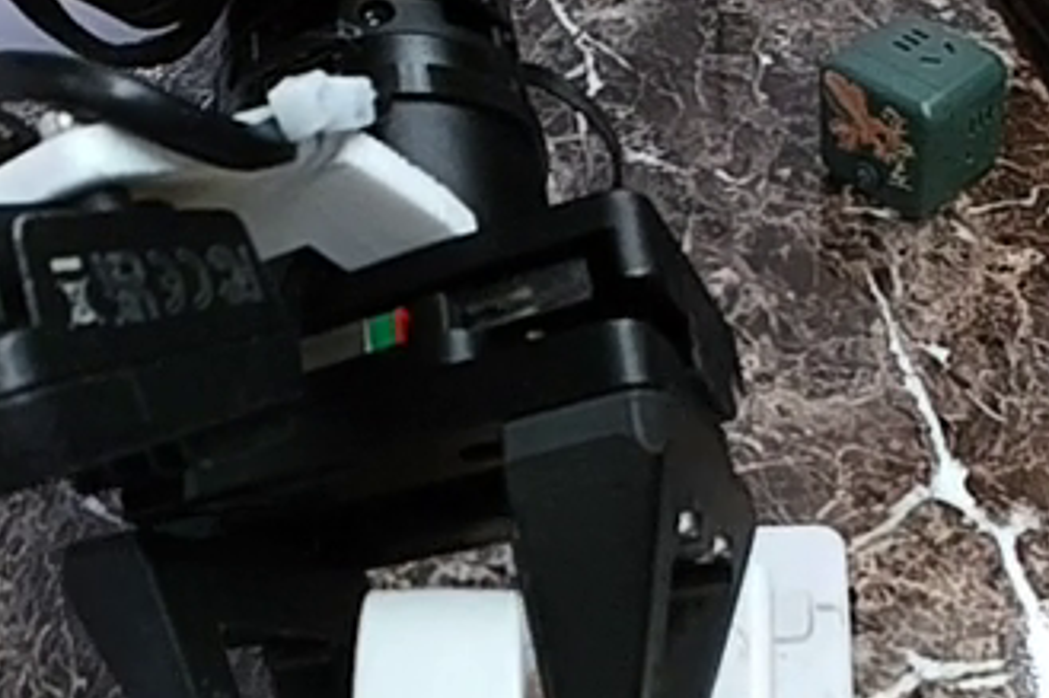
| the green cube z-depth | 36 centimeters |
